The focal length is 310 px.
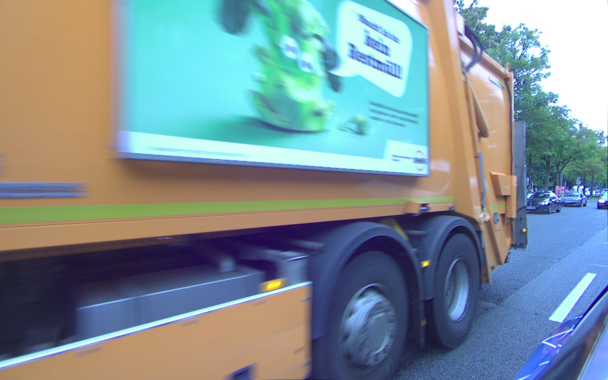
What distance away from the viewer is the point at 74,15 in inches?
44.1

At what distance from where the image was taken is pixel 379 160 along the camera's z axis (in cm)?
207

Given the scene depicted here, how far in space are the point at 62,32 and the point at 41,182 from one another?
522mm

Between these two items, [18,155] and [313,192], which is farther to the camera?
[313,192]

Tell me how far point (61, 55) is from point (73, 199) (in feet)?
1.61

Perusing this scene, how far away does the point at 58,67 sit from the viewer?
1009mm

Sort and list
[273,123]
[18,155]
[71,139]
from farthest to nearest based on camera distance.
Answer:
[273,123] → [71,139] → [18,155]

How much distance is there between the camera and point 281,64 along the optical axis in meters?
1.35

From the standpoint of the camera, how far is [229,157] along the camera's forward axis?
1.28m

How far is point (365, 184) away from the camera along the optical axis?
2.16m

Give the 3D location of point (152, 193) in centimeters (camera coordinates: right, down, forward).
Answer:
(-62, 3, 131)

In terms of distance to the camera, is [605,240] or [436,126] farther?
[605,240]

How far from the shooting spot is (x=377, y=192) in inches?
94.4

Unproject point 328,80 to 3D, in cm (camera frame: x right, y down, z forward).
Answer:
(14, -49, 150)

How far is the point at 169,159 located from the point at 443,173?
8.36ft

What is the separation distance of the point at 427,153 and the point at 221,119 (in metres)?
2.00

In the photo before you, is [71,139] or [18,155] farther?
[71,139]

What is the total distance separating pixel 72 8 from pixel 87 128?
400 millimetres

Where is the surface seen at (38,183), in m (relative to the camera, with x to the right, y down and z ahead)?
(-0.84, -0.01, 1.01)

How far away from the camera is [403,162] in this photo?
246 cm

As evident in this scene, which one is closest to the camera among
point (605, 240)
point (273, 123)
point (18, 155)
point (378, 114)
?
point (18, 155)

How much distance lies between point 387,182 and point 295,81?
4.30 ft

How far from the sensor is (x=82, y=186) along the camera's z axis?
1170 millimetres
